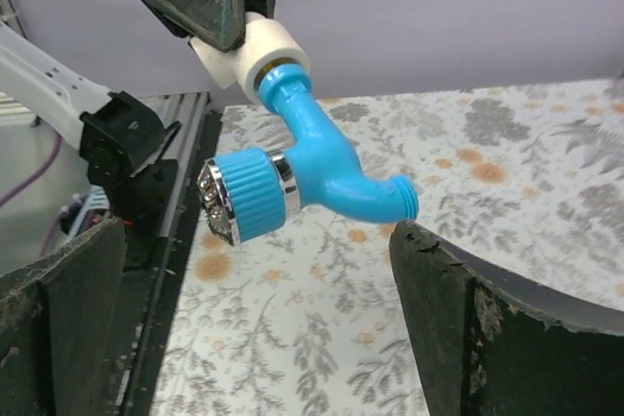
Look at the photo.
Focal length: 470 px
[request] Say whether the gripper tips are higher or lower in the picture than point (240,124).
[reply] Lower.
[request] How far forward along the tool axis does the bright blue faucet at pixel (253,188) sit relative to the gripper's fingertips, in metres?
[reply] 0.031 m.
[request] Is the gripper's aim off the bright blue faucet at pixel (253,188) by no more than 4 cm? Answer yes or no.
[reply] Yes.
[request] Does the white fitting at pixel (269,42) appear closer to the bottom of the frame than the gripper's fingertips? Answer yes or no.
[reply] No.
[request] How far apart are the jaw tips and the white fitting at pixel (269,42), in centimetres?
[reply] 12.0 cm.
